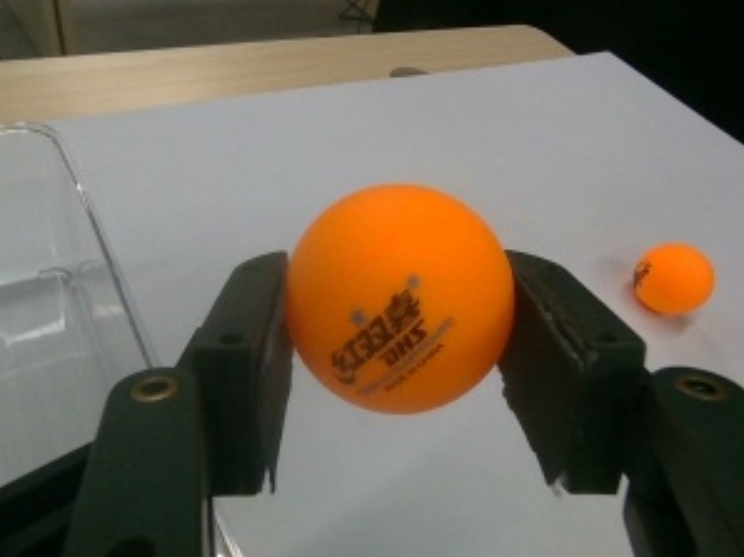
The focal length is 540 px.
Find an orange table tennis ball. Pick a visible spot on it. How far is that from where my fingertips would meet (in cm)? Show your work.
Where the fingertips would meet: at (388, 298), depth ≈ 11.4 cm
Orange table tennis ball: at (398, 273), depth ≈ 6.9 cm
Forward = object depth - fingertip depth = 6.9 - 11.4 = -4.5 cm
Right of the fingertips ≈ -0.2 cm
Down from the fingertips ≈ -0.6 cm
Distance = sqrt(forward^2 + right^2 + down^2) = sqrt((-4.5)^2 + (-0.2)^2 + (-0.6)^2) = 4.5 cm
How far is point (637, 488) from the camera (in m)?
0.069
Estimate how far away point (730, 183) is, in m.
0.446
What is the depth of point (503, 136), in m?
0.408
